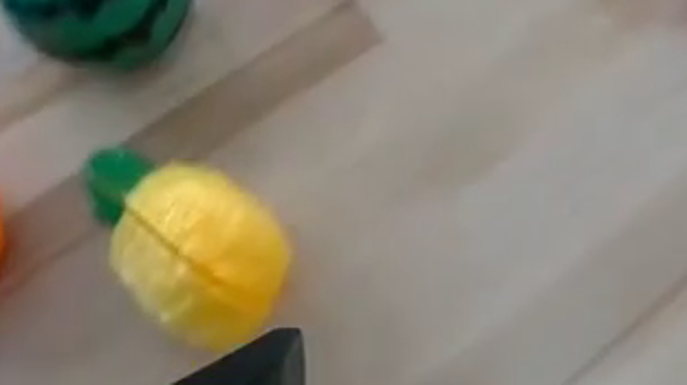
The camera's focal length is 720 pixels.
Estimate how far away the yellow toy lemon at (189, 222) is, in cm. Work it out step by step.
Real size ≈ 4.7 cm
Endpoints: (137, 302), (222, 174)
Size in pixels = sqrt((222 - 137)^2 + (302 - 174)^2) = 154 px
Distance = focal length * real size / size in pixels = 720 * 4.7 / 154 = 22.0 cm
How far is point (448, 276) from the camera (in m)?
0.26
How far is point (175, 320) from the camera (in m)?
0.21
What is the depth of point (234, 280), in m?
0.21
